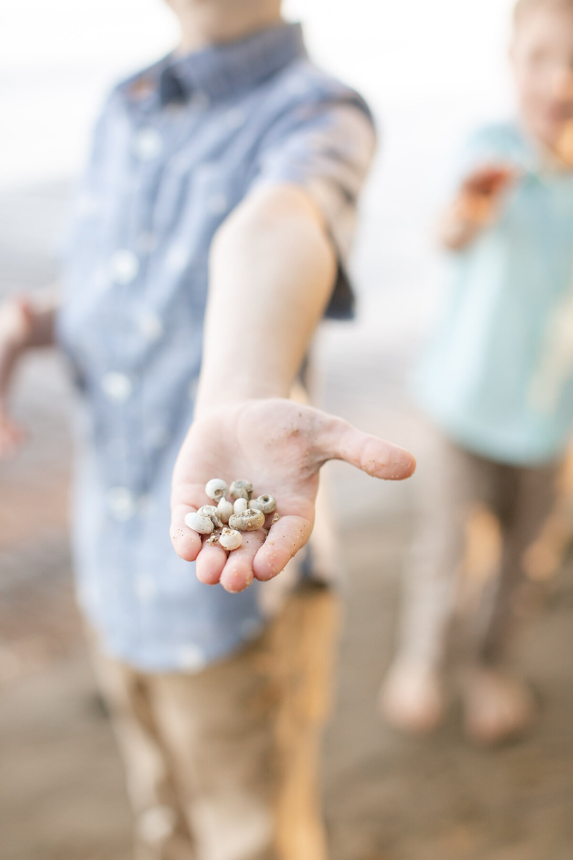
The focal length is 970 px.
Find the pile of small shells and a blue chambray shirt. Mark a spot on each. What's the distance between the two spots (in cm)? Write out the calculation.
Pile of small shells: pixel (231, 512), depth ≈ 46.4 cm
Blue chambray shirt: pixel (162, 308), depth ≈ 64.9 cm
Offset across the image ≈ 13.4 cm
Depth offset = 64.9 − 46.4 = 18.5 cm
Total distance = √(offset across the image² + depth offset²) = √(13.4² + 18.5²) = 22.8 cm
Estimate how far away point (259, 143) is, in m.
0.628
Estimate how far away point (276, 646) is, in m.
0.735
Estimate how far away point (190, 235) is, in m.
0.636
